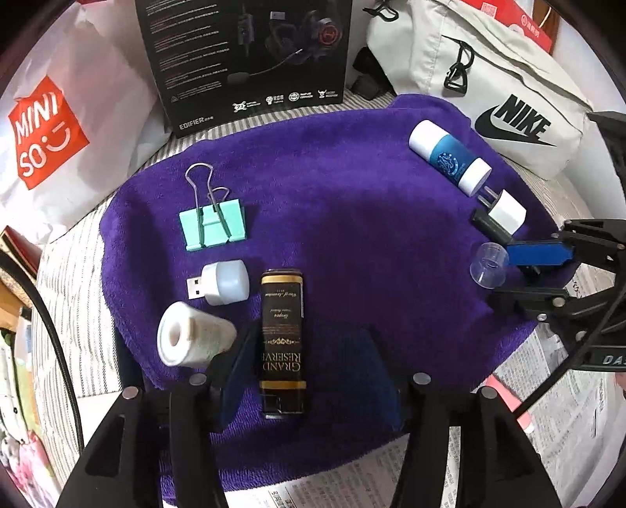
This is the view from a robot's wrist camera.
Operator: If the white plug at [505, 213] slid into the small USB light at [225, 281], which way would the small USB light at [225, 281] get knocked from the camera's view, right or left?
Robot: left
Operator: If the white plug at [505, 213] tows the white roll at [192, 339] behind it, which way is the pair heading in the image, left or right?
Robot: right
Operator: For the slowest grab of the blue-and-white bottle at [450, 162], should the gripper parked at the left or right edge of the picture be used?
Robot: left
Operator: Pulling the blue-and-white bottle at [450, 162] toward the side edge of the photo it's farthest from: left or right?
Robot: left
